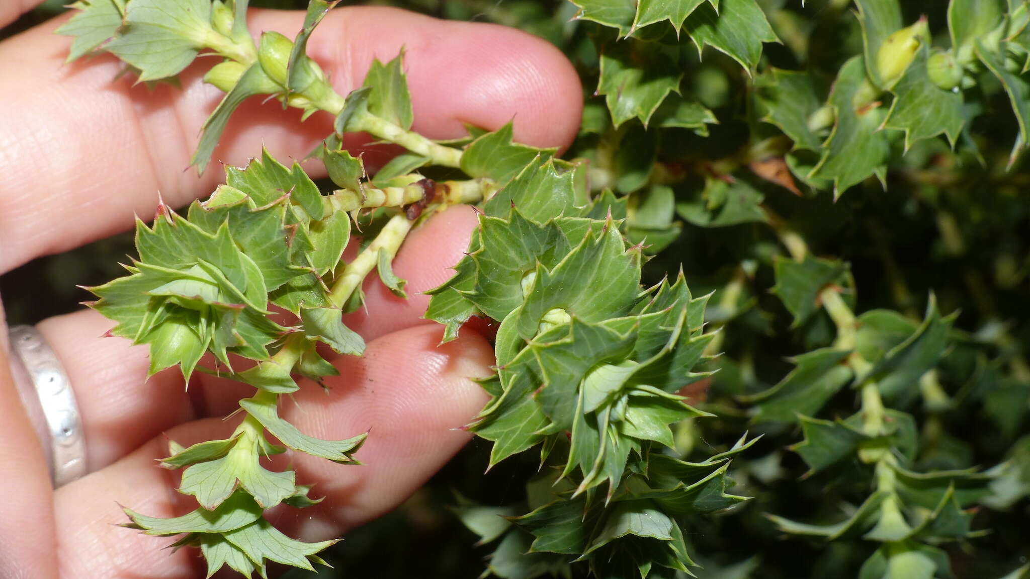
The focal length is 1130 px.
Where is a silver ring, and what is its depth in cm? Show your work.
Pixel: (49, 402)
Edge pixels: (22, 326), (75, 478)
Size in the image = √((75 − 22)² + (478 − 326)²) = 161 px
Actual size ≈ 2.3 cm
Depth = focal length × actual size ÷ size in the image = 1130 × 2.3 ÷ 161 = 16.1 cm
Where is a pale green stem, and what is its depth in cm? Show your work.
Pixel: (410, 195)
Edge pixels: (326, 201), (495, 188)
Size in the image = √((495 − 326)² + (201 − 188)²) = 169 px
Actual size ≈ 2.0 cm
Depth = focal length × actual size ÷ size in the image = 1130 × 2.0 ÷ 169 = 13.4 cm
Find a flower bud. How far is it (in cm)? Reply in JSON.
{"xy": [900, 52], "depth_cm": 14.3}
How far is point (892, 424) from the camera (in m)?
0.16
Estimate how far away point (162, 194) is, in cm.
16.7
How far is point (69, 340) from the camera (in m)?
0.16
